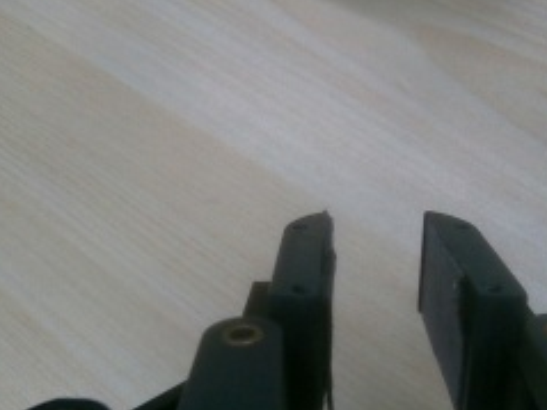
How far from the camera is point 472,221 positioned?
0.137 m

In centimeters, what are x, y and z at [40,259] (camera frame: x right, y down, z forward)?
(-7.7, 1.8, 17.4)

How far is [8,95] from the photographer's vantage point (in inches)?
7.78

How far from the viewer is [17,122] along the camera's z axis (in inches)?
7.60

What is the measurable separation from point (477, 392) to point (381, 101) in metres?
0.102

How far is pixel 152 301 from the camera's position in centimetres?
15.8

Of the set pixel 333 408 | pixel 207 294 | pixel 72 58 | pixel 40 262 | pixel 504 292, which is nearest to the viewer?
pixel 504 292

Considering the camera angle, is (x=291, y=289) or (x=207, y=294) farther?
(x=207, y=294)

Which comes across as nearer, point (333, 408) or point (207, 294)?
point (333, 408)

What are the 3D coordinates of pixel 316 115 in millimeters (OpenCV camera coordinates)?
(14, -28, 159)

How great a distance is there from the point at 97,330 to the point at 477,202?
0.401 feet

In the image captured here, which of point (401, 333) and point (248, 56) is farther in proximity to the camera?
point (248, 56)

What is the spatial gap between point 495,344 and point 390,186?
80 mm

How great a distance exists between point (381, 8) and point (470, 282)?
0.118 m

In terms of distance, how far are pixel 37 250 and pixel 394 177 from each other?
0.396ft

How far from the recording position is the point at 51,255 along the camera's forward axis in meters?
0.173

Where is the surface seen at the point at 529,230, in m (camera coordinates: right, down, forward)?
(0.072, 0.007, 0.131)

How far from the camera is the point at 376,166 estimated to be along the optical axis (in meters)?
0.149

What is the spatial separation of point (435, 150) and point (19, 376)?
148 millimetres

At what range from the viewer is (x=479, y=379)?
7.3 centimetres

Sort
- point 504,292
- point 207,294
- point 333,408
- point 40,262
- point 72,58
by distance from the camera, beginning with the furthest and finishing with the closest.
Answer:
1. point 72,58
2. point 40,262
3. point 207,294
4. point 333,408
5. point 504,292

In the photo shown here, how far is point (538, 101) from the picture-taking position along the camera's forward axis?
0.140m

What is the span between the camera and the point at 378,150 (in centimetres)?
15.0
